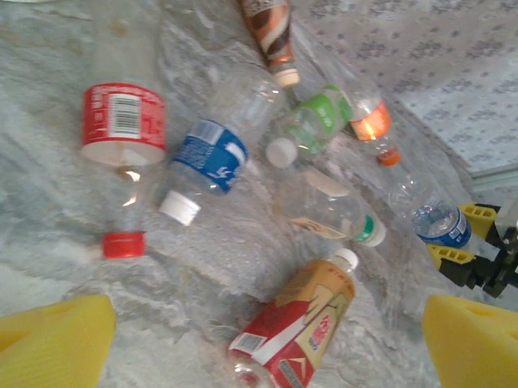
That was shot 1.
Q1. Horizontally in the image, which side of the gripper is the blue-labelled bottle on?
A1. right

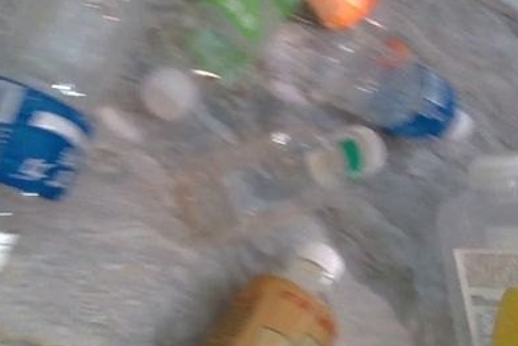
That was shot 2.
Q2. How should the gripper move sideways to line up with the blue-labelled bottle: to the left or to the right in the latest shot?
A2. left

